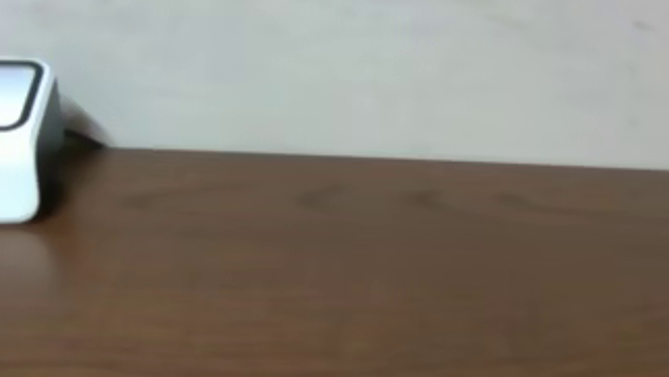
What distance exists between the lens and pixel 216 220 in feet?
1.636

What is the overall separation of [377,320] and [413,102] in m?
0.248

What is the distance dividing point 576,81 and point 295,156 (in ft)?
0.829

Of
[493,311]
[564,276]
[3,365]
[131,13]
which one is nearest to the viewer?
[3,365]

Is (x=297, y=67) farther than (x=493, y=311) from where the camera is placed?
Yes

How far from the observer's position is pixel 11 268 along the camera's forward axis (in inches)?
17.02

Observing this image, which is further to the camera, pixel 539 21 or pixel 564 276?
pixel 539 21

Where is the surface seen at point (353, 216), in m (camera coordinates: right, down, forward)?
(0.015, 0.022, 0.515)

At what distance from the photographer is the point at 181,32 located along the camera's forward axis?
0.564 meters

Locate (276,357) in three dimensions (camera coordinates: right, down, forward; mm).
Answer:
(-32, 93, 365)

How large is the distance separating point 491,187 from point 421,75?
112 millimetres

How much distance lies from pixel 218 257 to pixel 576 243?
0.262 meters

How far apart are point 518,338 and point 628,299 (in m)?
0.096

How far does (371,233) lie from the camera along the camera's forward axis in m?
0.493

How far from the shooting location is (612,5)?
21.80 inches

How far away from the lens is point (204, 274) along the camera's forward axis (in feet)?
1.426

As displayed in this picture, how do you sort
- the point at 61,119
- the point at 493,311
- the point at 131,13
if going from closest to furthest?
1. the point at 493,311
2. the point at 131,13
3. the point at 61,119

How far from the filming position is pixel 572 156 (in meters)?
0.612

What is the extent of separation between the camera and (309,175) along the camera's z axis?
577 millimetres

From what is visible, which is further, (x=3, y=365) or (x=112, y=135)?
(x=112, y=135)

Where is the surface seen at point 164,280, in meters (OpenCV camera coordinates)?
(-0.108, 0.059, 0.425)

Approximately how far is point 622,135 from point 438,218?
8.25 inches

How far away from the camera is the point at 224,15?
0.558 m
